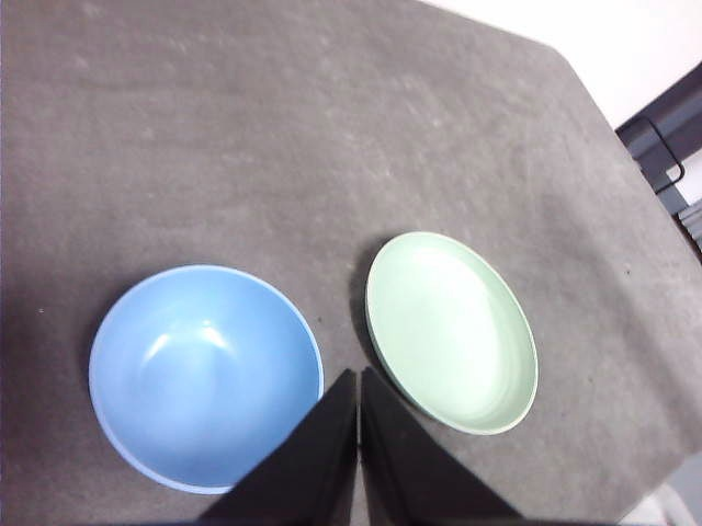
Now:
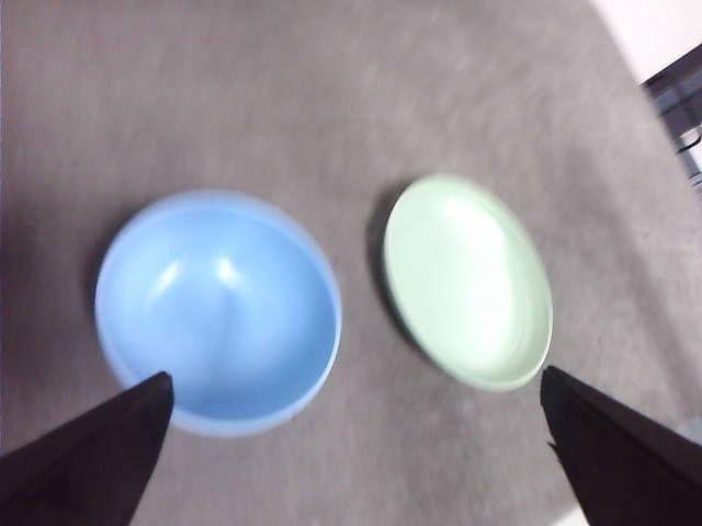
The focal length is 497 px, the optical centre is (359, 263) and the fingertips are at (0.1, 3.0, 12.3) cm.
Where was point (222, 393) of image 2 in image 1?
[210, 458]
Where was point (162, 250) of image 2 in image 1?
[153, 320]
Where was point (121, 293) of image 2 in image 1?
[113, 364]
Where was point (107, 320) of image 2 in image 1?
[100, 392]
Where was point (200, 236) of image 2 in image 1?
[188, 303]
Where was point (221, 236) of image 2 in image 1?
[208, 302]
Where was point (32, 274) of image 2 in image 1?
[32, 352]
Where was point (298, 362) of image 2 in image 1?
[284, 421]
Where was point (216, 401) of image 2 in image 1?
[204, 466]
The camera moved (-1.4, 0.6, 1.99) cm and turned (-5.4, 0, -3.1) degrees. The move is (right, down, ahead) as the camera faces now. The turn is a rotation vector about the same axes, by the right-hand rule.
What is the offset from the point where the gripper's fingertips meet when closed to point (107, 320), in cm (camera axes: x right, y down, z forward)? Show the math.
In image 1: (100, 392)
Lens distortion: small
Without the rotation = (100, 392) rotated by (5.4, 0, 3.1) degrees = (100, 329)
Disparity in y = 329 - 320 = 9 px, too small to triangulate
Depth ≈ 25.5 cm
Right of the camera = (x - centre x) · depth / focal length = (107 - 359) · 25.5 / 497 = -12.9 cm
Down from the camera = (y - centre y) · depth / focal length = (320 - 263) · 25.5 / 497 = 2.9 cm
From the fingertips = (right, down, depth) - fingertips = (-12.9, 2.9, 25.5) - (0.1, 3.0, 12.3) = (-13.0, -0.1, 13.2) cm
Between the fingers? no
